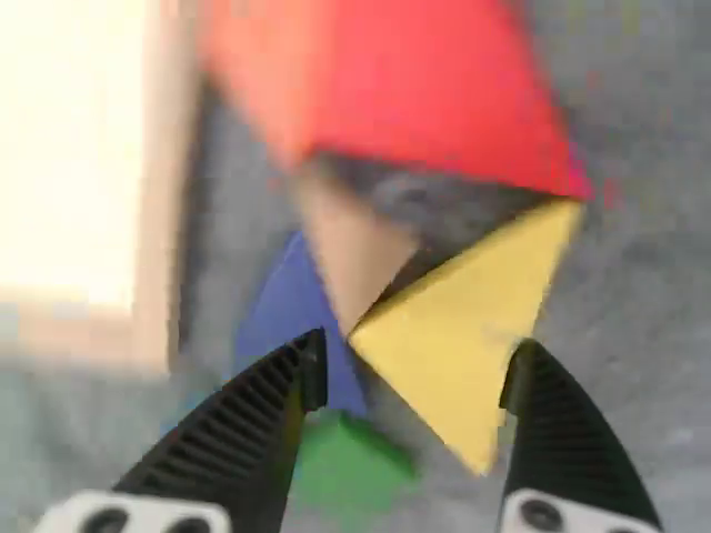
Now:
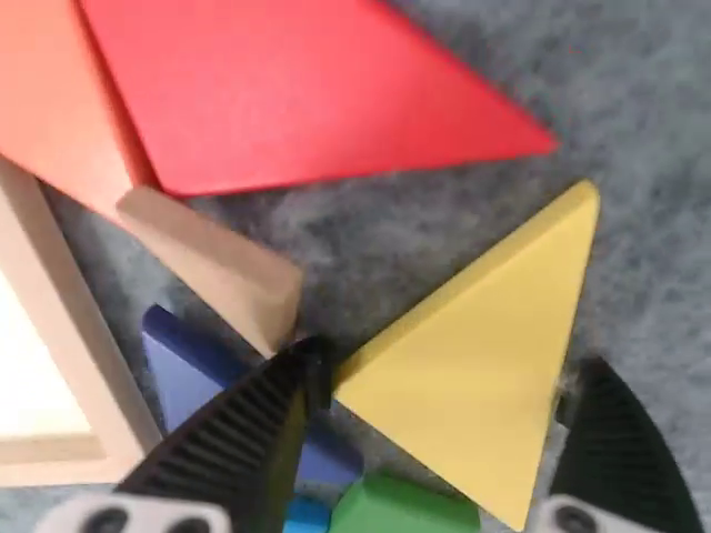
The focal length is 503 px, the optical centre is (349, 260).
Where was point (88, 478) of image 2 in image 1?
[111, 363]
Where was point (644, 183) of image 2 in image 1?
[622, 236]
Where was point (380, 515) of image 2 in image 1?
[350, 450]
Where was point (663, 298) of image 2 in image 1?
[608, 320]
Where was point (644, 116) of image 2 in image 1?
[636, 192]
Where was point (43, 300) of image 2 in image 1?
[163, 195]
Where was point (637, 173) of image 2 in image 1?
[620, 228]
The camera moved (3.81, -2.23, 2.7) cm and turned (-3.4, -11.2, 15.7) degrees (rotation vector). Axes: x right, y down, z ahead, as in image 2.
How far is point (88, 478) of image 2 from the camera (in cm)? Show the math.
In image 1: (111, 363)
Lens distortion: small
Without the rotation = (111, 363) rotated by (3.4, 11.2, -15.7) degrees = (253, 370)
Disparity in x = 253 - 88 = 165 px
Pixels from centre = 253 - 349 = -96 px
Depth = (focal length * move right - pixels from centre * move ahead) / disparity = (503 * 3.81 - (-96) * 2.7) / 165 = (1916.43 - (-259.2)) / 165 = 2175.63 / 165 = 13.2 cm
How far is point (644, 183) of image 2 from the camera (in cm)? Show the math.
In image 1: (622, 236)
Lens distortion: small
Without the rotation = (622, 236) rotated by (3.4, 11.2, -15.7) degrees = (744, 102)
Disparity in x = 744 - 644 = 100 px
Pixels from centre = 744 - 349 = 395 px
Depth = (focal length * move right - pixels from centre * move ahead) / disparity = (503 * 3.81 - 395 * 2.7) / 100 = (1916.43 - 1066.5) / 100 = 849.93 / 100 = 8.5 cm
